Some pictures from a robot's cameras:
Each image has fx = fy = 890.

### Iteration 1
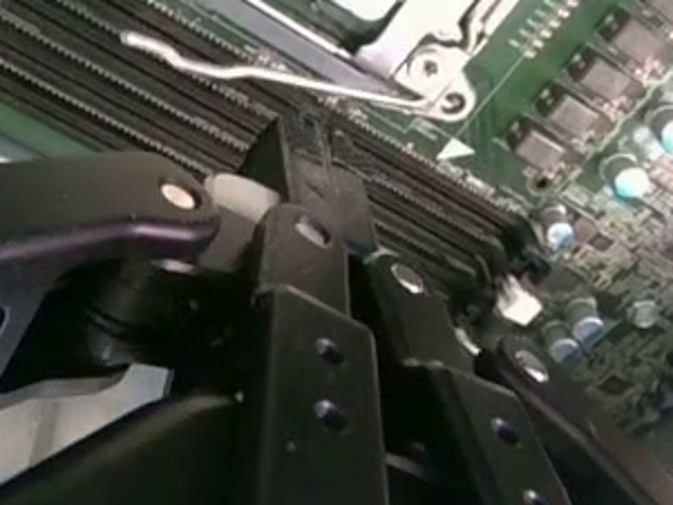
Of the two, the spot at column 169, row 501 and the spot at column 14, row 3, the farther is the spot at column 14, row 3.
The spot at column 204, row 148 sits 20.4 centimeters from the camera.
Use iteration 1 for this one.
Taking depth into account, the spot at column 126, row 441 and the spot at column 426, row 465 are 3.4 centimeters apart.
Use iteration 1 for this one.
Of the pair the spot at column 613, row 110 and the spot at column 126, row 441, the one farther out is the spot at column 613, row 110.

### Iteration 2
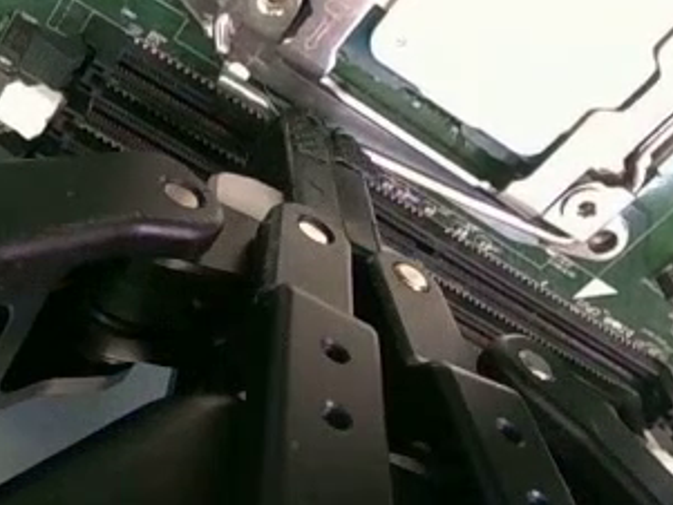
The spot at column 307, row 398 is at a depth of 8.3 centimeters.
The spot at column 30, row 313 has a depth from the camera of 9.2 centimeters.
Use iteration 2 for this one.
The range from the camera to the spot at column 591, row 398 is 12.2 centimeters.
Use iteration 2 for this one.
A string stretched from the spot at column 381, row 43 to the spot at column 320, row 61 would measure 1.0 centimeters.
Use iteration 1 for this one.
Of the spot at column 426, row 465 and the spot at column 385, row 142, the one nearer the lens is the spot at column 426, row 465.
